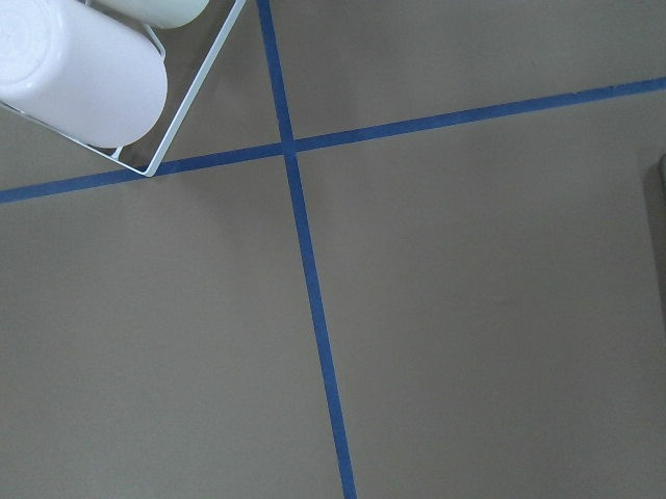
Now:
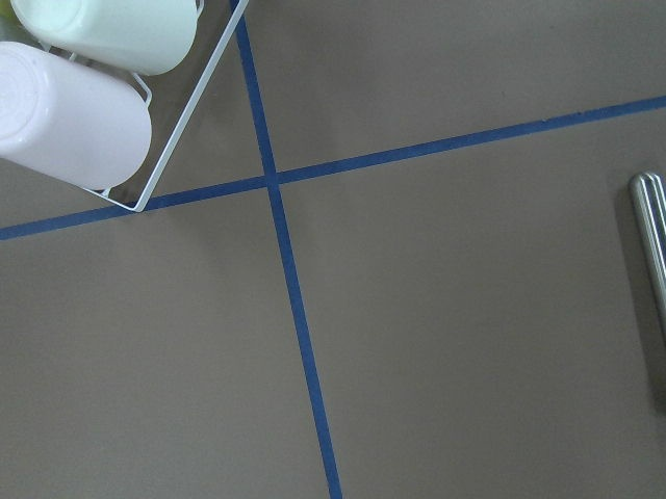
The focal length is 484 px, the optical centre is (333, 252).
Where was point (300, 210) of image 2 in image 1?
[317, 180]
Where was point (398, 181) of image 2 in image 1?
[420, 152]
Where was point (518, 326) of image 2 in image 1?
[539, 307]
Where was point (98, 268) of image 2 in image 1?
[106, 234]
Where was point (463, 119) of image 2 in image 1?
[490, 89]
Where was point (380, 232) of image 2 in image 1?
[400, 205]
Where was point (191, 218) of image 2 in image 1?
[204, 185]
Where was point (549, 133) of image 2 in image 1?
[580, 107]
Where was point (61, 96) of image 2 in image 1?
[75, 39]
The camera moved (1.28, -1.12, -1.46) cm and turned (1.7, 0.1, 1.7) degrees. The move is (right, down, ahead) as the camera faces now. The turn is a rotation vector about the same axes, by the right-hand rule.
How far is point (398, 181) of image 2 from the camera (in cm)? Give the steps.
In image 1: (420, 152)
Lens distortion: small
Corrected for the turn = (420, 152) rotated by (-1.7, -0.1, -1.7) degrees = (416, 164)
Shift in x = 416 - 398 = 18 px
Pixels from centre = 416 - 333 = 83 px
Depth = (focal length * move right - pixels from centre * move ahead) / shift = (484 * 1.28 - 83 * (-1.46)) / 18 = (619.52 - (-121.18)) / 18 = 740.7 / 18 = 41.2 cm
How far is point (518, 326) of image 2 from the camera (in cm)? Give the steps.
In image 1: (539, 307)
Lens distortion: small
Corrected for the turn = (539, 307) rotated by (-1.7, -0.1, -1.7) degrees = (541, 315)
Shift in x = 541 - 518 = 23 px
Pixels from centre = 541 - 333 = 208 px
Depth = (focal length * move right - pixels from centre * move ahead) / shift = (484 * 1.28 - 208 * (-1.46)) / 23 = (619.52 - (-303.68)) / 23 = 923.2 / 23 = 40.1 cm
